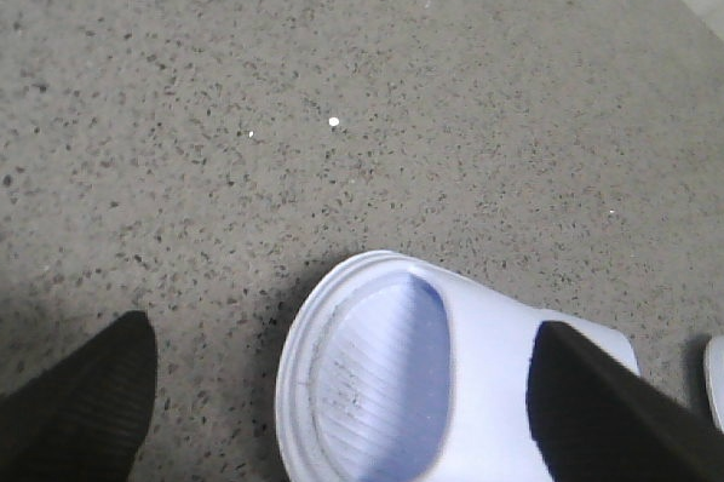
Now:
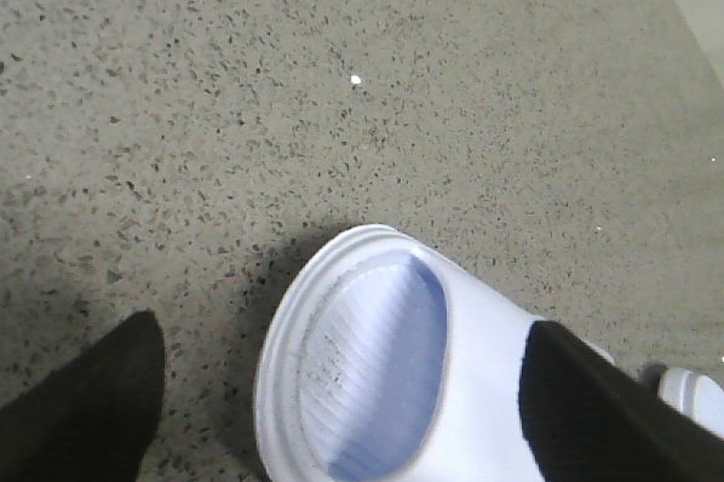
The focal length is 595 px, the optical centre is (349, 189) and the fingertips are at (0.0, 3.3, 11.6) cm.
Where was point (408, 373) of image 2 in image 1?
[429, 385]
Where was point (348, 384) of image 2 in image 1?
[367, 404]
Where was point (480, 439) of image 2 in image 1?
[496, 437]
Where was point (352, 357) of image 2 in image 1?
[368, 378]
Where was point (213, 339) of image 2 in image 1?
[236, 382]
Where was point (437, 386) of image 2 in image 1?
[448, 395]
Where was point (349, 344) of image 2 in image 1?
[362, 366]
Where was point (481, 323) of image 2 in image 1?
[486, 329]
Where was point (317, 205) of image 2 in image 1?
[316, 243]
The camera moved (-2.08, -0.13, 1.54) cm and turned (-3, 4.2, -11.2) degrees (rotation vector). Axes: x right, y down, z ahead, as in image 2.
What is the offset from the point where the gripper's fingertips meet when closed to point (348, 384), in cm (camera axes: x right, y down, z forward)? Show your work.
In image 1: (367, 404)
Lens distortion: small
Corrected for the turn = (367, 404) rotated by (3, -4.2, 11.2) degrees = (285, 365)
Shift in x = 285 - 348 = -63 px
Pixels from centre = 285 - 349 = -64 px
Depth = (focal length × move right - pixels from centre × move ahead) / shift = (595 × (-2.08) - (-64) × 1.54) / (-63) = (-1237.6 - (-98.56)) / (-63) = -1139.04 / (-63) = 18.1 cm
Right of the camera = (x - centre x) × depth / focal length = (348 - 349) × 18.1 / 595 = 0.0 cm
Down from the camera = (y - centre y) × depth / focal length = (384 - 189) × 18.1 / 595 = 5.9 cm
Offset = (right, down, depth) - fingertips = (0.0, 5.9, 18.1) - (0.0, 3.3, 11.6) = (0.0, 2.6, 6.5) cm
Would closing now pinch that exact spot? no
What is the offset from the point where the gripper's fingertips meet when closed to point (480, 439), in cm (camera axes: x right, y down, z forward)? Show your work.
In image 1: (496, 437)
Lens distortion: small
Corrected for the turn = (496, 437) rotated by (3, -4.2, 11.2) degrees = (402, 417)
Shift in x = 402 - 480 = -78 px
Pixels from centre = 402 - 349 = 53 px
Depth = (focal length × move right - pixels from centre × move ahead) / shift = (595 × (-2.08) - 53 × 1.54) / (-78) = (-1237.6 - 81.62) / (-78) = -1319.22 / (-78) = 16.9 cm
Right of the camera = (x - centre x) × depth / focal length = (480 - 349) × 16.9 / 595 = 3.7 cm
Down from the camera = (y - centre y) × depth / focal length = (439 - 189) × 16.9 / 595 = 7.1 cm
Offset = (right, down, depth) - fingertips = (3.7, 7.1, 16.9) - (0.0, 3.3, 11.6) = (3.7, 3.8, 5.3) cm
Would closing now pinch that exact spot? no
